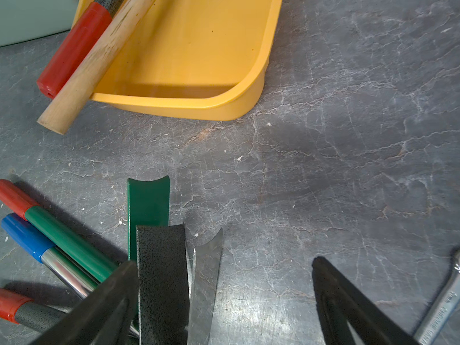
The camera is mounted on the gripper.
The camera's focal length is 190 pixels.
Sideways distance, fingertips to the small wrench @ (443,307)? Should be 16.8 cm to the right.
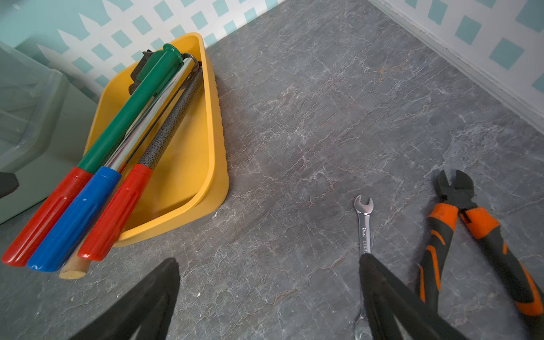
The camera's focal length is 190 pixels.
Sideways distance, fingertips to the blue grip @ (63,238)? Should be 22.4 cm to the left.
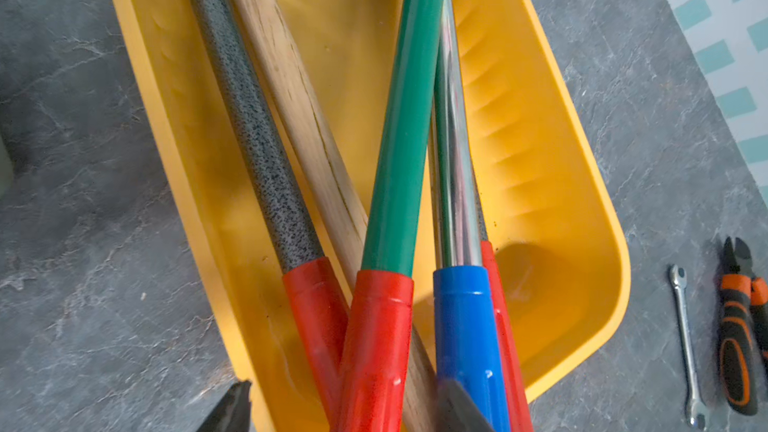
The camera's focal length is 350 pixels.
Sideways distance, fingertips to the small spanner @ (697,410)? Should be 32.5 cm to the right.
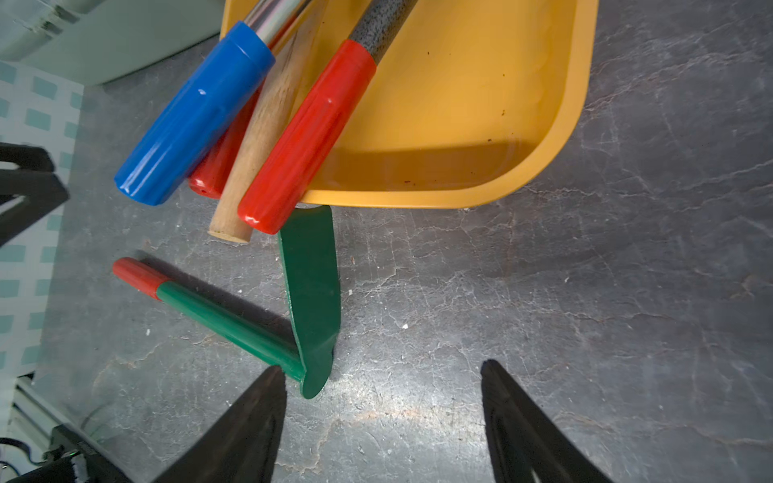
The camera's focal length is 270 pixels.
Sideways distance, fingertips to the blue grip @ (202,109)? Should be 10.1 cm to the left.
